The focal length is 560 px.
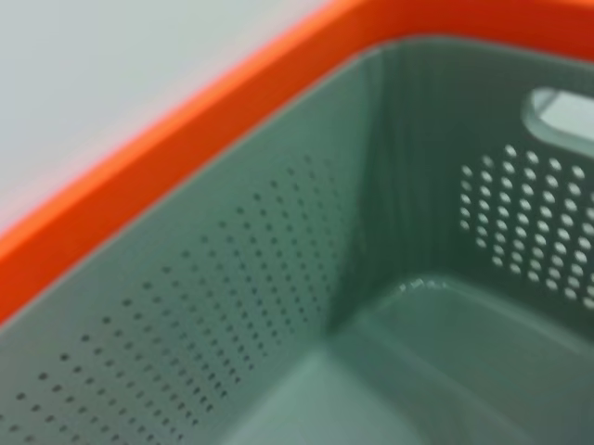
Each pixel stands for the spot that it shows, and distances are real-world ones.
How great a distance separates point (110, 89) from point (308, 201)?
0.12 m

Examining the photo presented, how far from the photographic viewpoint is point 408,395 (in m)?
0.32

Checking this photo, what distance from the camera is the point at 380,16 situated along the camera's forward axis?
0.24 m

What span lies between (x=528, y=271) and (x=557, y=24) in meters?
0.14

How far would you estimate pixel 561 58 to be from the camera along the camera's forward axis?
0.710ft

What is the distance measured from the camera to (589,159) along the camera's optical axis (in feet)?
0.79

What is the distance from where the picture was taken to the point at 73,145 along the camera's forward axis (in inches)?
7.41

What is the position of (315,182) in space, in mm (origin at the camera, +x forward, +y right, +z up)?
(270, 12, 21)

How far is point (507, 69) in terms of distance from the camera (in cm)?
23.3

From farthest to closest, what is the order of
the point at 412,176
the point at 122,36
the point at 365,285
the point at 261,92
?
the point at 365,285, the point at 412,176, the point at 261,92, the point at 122,36

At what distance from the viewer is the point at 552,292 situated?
0.30 m

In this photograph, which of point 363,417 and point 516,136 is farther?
point 363,417

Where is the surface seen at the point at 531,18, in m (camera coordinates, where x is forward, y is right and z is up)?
(0.213, 0.090, 0.078)

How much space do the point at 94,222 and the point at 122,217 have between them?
0.01 metres

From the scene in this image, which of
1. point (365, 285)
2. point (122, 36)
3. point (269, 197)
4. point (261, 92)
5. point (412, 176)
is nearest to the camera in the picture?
point (122, 36)

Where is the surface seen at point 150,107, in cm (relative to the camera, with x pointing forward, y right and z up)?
(20.2, -5.0, 4.2)

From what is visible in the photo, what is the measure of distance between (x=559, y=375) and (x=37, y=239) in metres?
0.27

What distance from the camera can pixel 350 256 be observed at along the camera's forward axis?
0.32 meters

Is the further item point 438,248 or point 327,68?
point 438,248

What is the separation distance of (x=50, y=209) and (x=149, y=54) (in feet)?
0.20

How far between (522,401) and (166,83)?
0.24 meters

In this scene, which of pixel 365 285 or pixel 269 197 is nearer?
pixel 269 197

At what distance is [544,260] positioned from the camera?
29.3 centimetres
